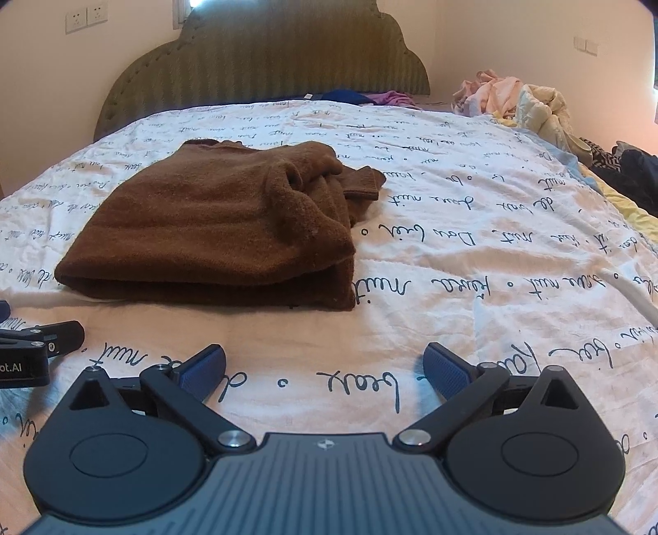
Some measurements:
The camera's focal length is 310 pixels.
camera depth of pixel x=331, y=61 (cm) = 132.2
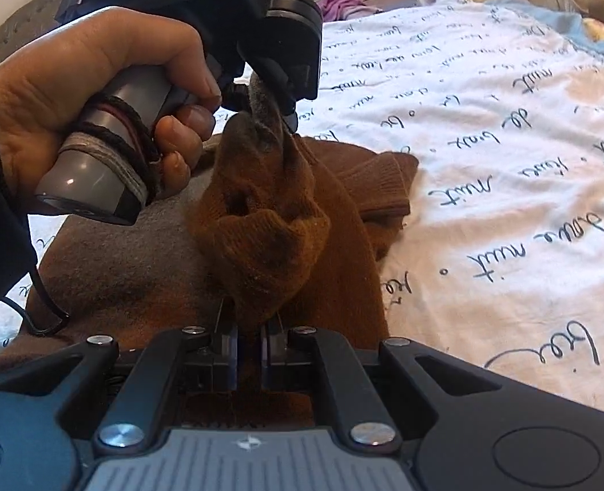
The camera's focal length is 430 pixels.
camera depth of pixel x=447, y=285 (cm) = 20.6
